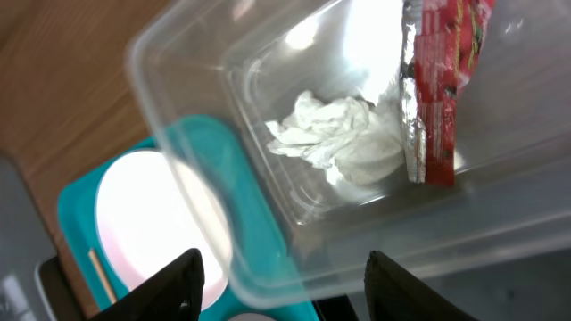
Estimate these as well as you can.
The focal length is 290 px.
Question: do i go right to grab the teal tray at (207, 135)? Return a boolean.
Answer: false

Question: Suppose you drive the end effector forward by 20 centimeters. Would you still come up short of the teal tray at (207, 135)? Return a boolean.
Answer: false

